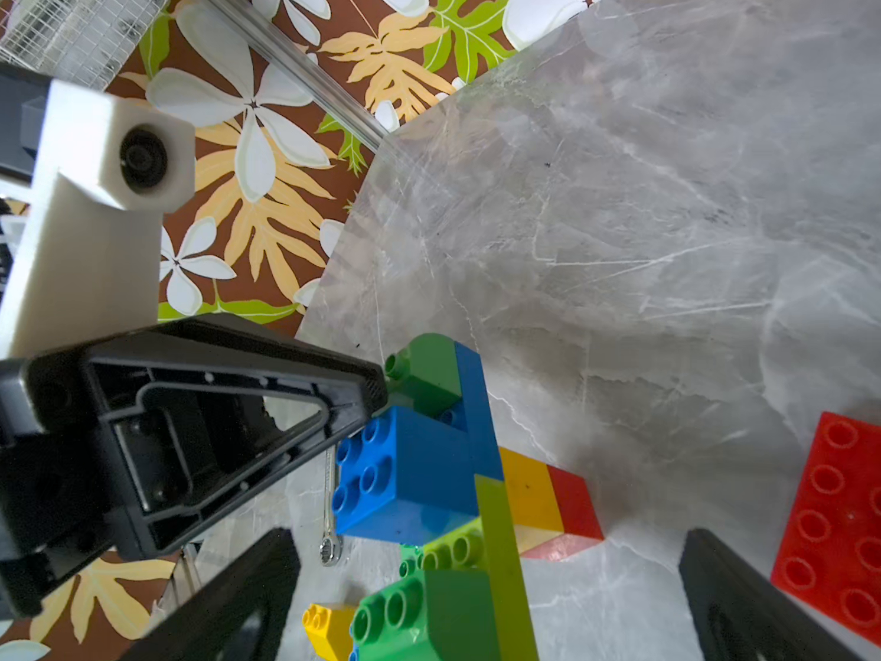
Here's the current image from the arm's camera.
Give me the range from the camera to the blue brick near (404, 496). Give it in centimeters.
12.5cm.
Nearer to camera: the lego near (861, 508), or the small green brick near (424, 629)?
The small green brick.
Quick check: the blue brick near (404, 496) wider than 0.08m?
No.
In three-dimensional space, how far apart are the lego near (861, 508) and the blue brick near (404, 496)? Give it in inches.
6.1in.
